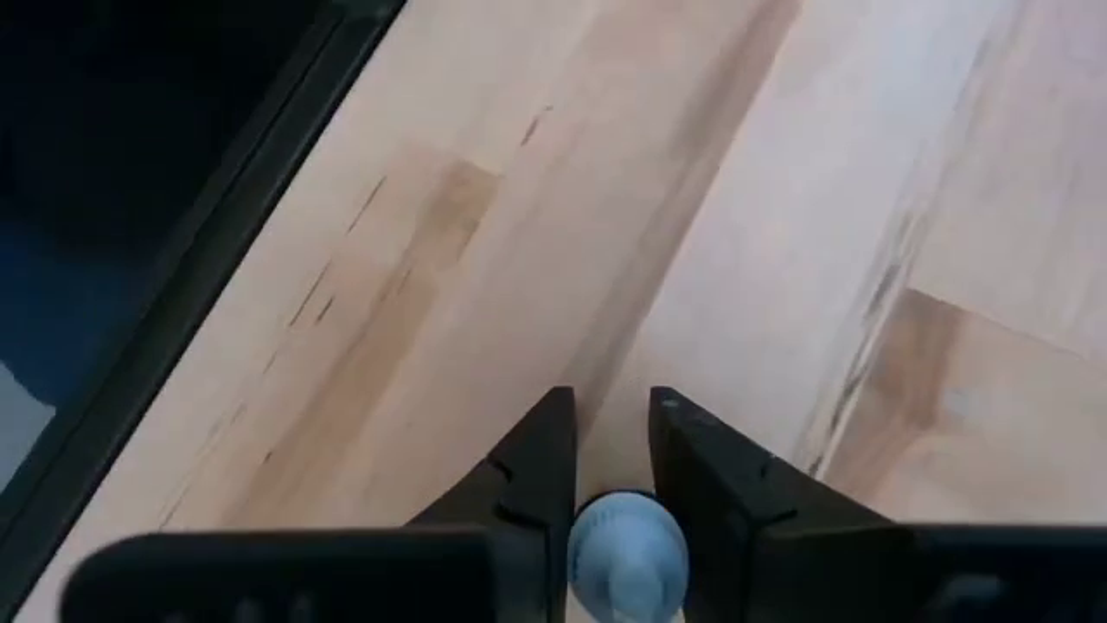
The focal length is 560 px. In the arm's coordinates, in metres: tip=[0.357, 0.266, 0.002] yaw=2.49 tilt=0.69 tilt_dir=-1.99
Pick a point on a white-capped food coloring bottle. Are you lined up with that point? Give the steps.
White-capped food coloring bottle: at (627, 552)
Spot straight below the gripper: (621, 412)
Error right in the image: about 0.003 m
Error up in the image: about -0.024 m
Image right, in the arm's axes = (cos(yaw), sin(yaw)) = (cos(2.49), sin(2.49)) = (-0.795, 0.606)
Image up, in the arm's axes = (-sin(yaw), cos(yaw)) = (-0.606, -0.795)
Move = error right * image right + error up * image up = 0.003 * (-0.795, 0.606) + (-0.024) * (-0.606, -0.795) = (0.012, 0.021) m
New position = tip + move = (0.357, 0.266) + (0.012, 0.021) = (0.369, 0.287) m
Length of the move = sqrt(0.012^2 + 0.021^2) = 0.024 m
Lined up (within 0.02 m)? 0.024 >= 0.02, so no
